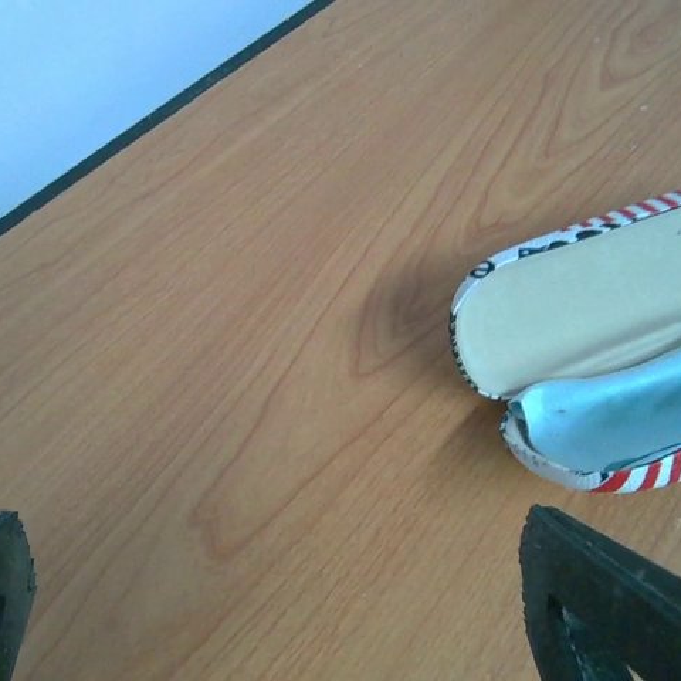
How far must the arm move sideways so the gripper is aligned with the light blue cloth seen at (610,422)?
right by 0.123 m
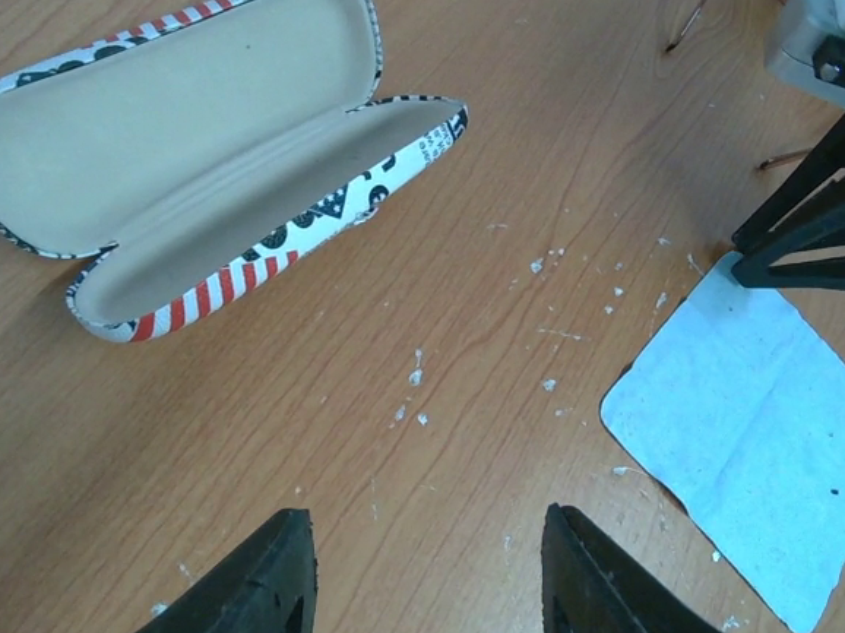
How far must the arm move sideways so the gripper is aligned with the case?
left by 0.088 m
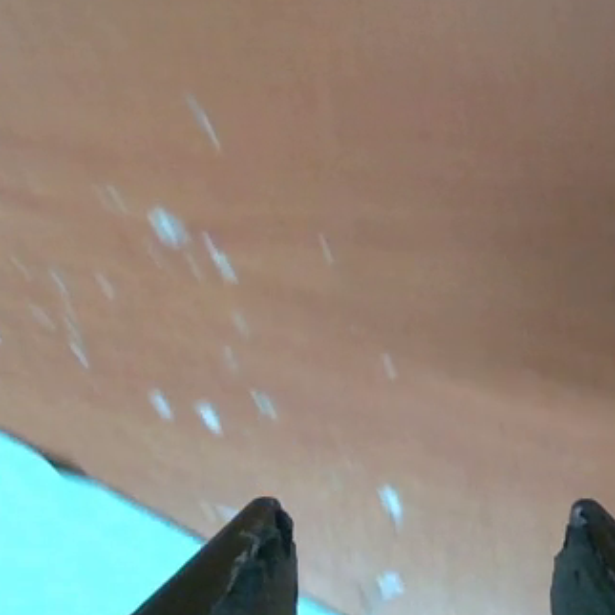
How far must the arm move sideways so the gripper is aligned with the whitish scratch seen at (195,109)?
left by 0.053 m
